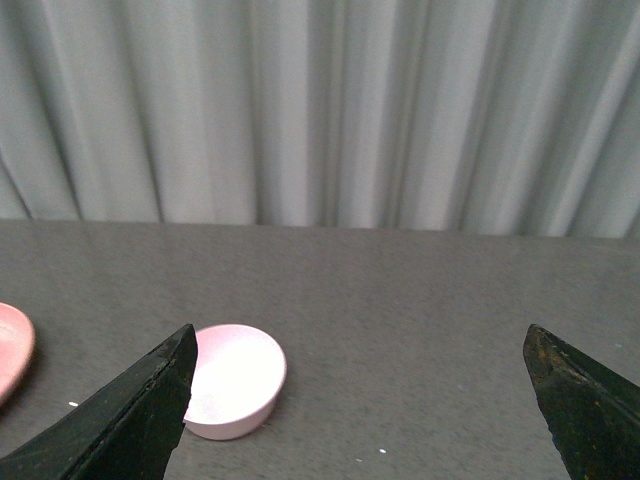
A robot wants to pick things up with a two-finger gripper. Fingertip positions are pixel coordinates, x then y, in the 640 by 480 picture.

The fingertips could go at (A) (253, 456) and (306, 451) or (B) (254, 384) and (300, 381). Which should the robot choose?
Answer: B

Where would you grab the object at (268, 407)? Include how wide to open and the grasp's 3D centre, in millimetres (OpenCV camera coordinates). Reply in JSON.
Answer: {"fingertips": [[252, 384], [296, 382]], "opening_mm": 45, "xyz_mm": [-48, 143, 410]}

